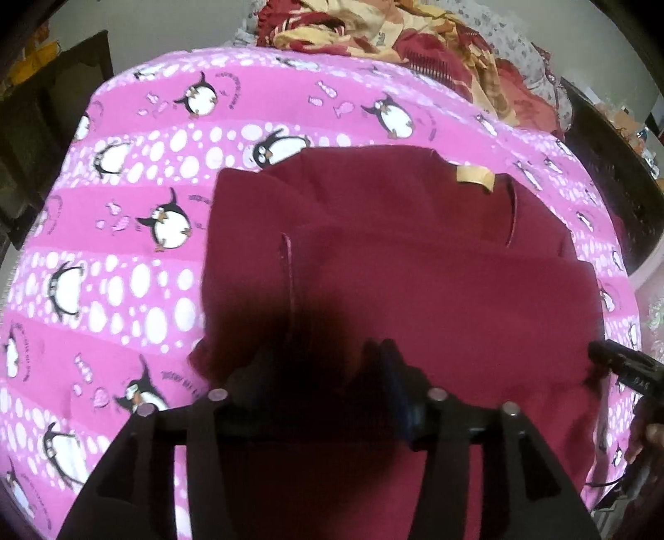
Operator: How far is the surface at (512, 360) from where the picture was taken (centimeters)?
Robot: about 14.1 cm
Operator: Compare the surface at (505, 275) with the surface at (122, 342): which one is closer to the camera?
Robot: the surface at (122, 342)
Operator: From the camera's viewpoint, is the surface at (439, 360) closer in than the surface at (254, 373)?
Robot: no
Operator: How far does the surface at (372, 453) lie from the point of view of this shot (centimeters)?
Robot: about 11.8 cm
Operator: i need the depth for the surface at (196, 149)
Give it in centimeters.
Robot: about 18.7 cm
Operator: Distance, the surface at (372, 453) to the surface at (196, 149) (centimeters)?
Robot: about 26.9 cm
